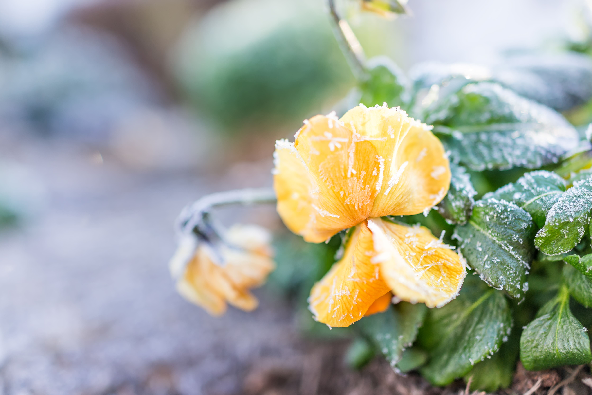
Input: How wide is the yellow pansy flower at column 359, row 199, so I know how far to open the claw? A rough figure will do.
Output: Approximately 44 mm
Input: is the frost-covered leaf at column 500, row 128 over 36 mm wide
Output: No
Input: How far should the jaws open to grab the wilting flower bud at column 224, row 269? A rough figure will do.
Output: Approximately 34 mm
